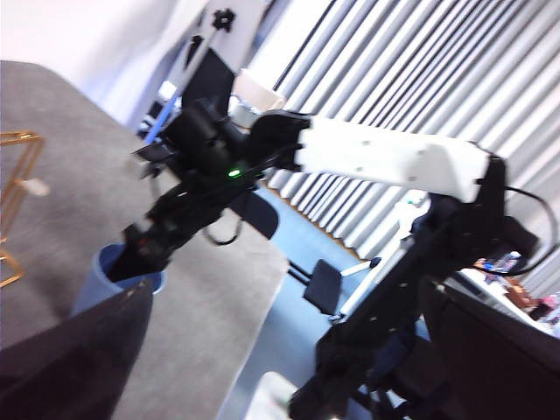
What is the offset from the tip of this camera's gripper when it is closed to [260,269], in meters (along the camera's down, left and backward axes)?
(0.102, 0.057, -0.728)

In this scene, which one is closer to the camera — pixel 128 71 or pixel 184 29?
pixel 128 71

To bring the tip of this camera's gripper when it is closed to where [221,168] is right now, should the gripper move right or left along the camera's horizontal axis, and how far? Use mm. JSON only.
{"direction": "left", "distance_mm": 71}

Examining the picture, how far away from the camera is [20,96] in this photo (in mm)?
798

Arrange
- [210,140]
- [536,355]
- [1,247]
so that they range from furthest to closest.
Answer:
[1,247]
[210,140]
[536,355]

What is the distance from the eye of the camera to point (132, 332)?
11.5cm

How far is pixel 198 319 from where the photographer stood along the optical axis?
0.63 metres

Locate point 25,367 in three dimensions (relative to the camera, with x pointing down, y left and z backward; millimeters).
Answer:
(31, 52, -80)

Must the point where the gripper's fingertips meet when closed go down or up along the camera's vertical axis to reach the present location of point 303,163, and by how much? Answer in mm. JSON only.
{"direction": "up", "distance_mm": 79}

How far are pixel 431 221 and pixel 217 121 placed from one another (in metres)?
0.30

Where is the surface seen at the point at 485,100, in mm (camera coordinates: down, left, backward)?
(-899, -1615, -3251)

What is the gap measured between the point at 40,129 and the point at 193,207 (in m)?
0.49

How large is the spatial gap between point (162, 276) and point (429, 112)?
10.831ft

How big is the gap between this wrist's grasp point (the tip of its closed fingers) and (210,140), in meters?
0.32

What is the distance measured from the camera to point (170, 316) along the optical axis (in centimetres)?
59.6

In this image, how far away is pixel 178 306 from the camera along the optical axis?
2.039ft

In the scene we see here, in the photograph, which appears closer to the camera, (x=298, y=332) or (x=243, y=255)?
(x=243, y=255)

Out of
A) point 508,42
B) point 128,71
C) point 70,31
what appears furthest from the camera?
point 508,42

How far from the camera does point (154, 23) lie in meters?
1.25

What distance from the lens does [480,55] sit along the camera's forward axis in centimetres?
314.6

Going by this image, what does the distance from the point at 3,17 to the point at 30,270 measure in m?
0.59

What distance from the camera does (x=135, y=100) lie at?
1461mm

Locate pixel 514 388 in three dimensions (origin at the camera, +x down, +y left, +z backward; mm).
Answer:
(40, -50, -88)

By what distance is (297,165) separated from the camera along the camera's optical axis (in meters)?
0.44

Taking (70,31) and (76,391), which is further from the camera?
(70,31)

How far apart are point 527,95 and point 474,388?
371.9 centimetres

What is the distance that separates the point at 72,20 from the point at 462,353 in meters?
1.12
